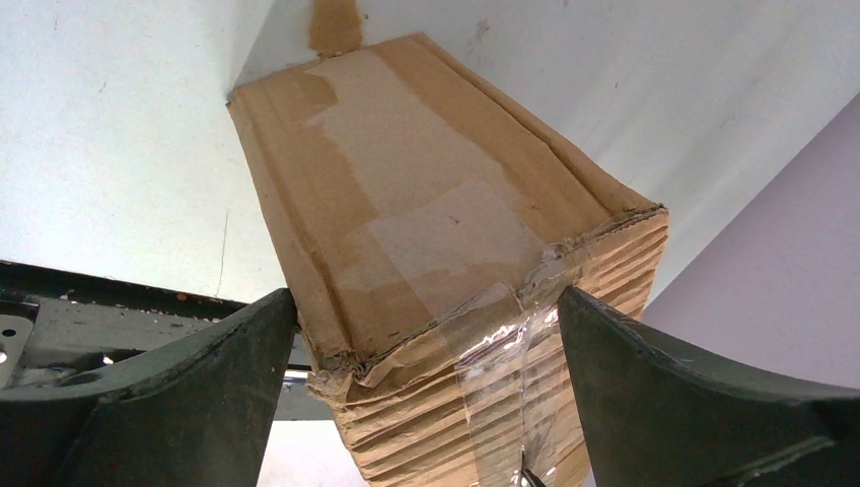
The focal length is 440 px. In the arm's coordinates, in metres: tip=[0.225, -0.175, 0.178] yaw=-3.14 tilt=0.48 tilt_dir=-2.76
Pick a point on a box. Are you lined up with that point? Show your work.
Box: pixel (443, 212)
Going straight down, the gripper lands at: (425, 296)
Gap right in the image: about 0.016 m
Gap up in the image: about 0.018 m
Image right, in the arm's axes = (cos(yaw), sin(yaw)) = (cos(-3.14), sin(-3.14)) = (-1.000, -0.002)
Image up, in the arm's axes = (-sin(yaw), cos(yaw)) = (0.002, -1.000)
Move = gap right * image right + gap up * image up = 0.016 * (-1.000, -0.002) + 0.018 * (0.002, -1.000) = (-0.016, -0.018) m
Target = tip + move = (0.225, -0.175) + (-0.016, -0.018) = (0.209, -0.193) m
Distance to move = sqrt((-0.016)^2 + (-0.018)^2) = 0.024 m
Lined up (within 0.02 m)? 0.024 >= 0.02, so no
